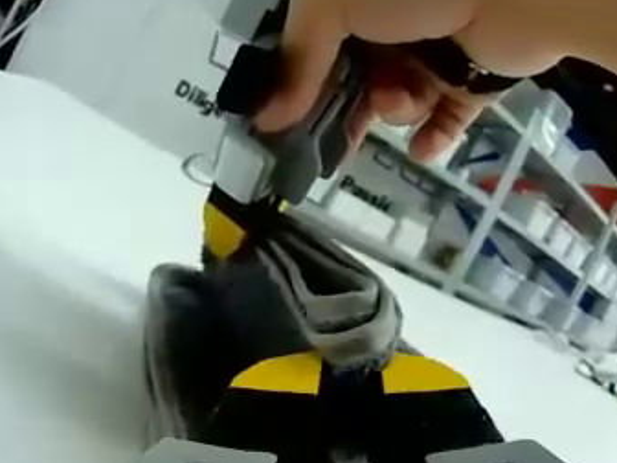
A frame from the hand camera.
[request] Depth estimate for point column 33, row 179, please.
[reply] It's roughly 10.5 in from the lens.
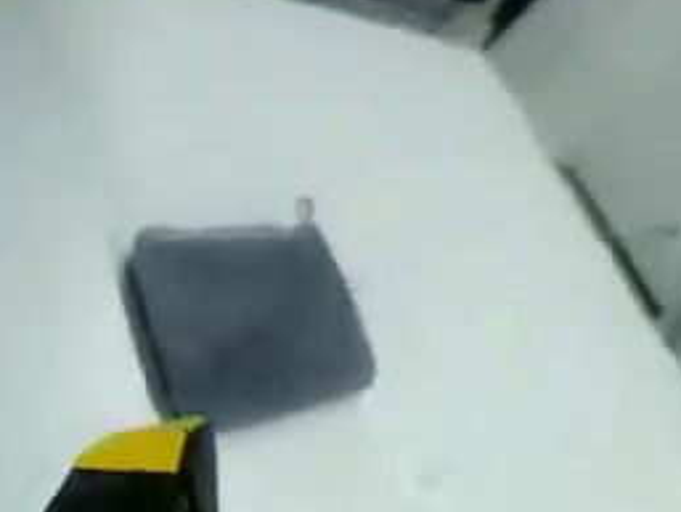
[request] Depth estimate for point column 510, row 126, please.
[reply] It's roughly 39.6 in from the lens.
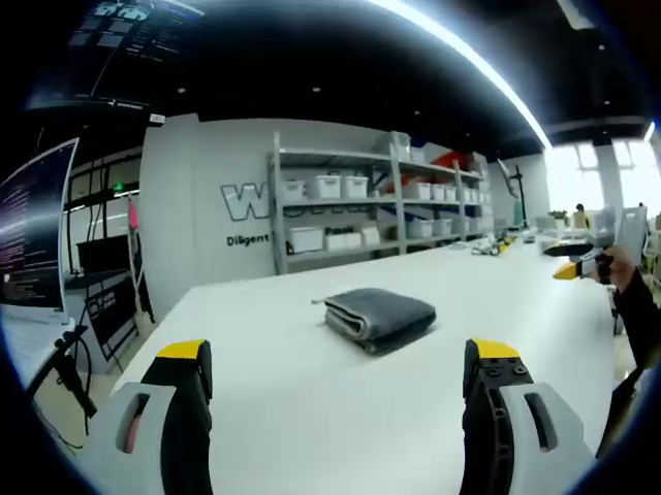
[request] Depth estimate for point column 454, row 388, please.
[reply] It's roughly 7.9 in from the lens.
